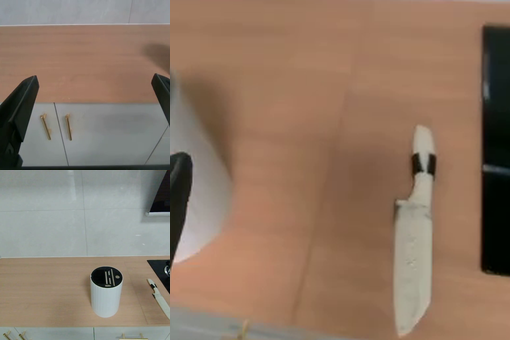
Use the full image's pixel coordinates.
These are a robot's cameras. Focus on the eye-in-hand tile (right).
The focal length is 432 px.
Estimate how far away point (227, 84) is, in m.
0.683
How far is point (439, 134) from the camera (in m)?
0.587
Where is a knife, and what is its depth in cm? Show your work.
Pixel: (413, 241)
Edge pixels: (394, 230), (432, 232)
Size in pixels = sqrt((432 - 394)**2 + (232 - 230)**2) = 38 px
Actual size ~ 4.4 cm
Depth = focal length * actual size / size in pixels = 432 * 4.4 / 38 = 50.0 cm
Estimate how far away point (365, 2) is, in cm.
77.4
